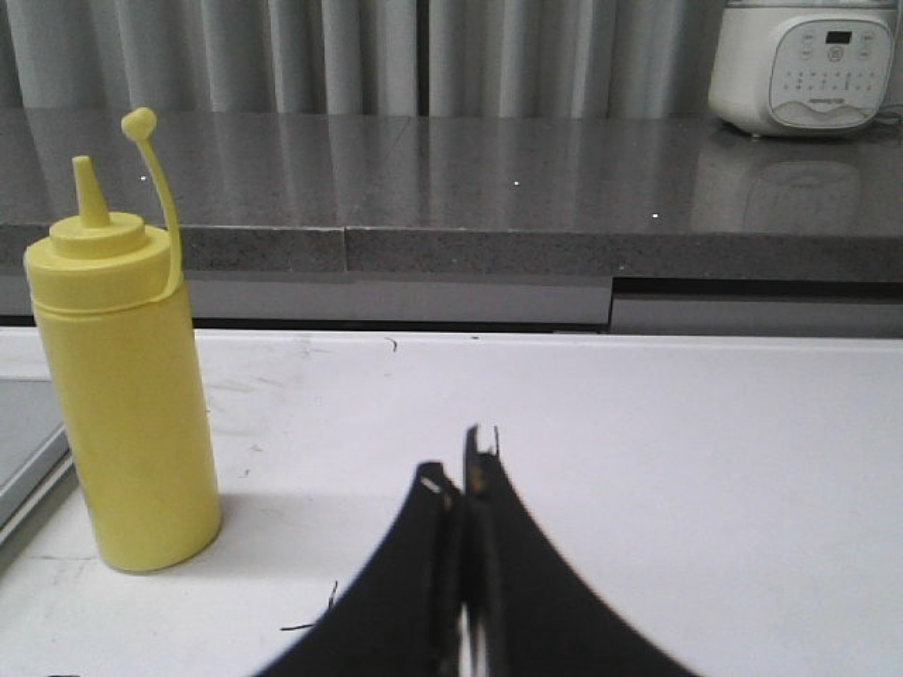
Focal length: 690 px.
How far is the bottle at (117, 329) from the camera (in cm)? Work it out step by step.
Real span ≈ 20.0 cm
Endpoints: (84, 157), (164, 567)
Apparent span = √((164 − 84)² + (567 − 157)²) = 418 px
Depth = focal length × real span / apparent span = 690 × 20.0 / 418 = 33.0 cm
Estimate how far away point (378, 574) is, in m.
0.079
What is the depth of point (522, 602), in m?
0.072
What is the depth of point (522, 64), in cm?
108.8
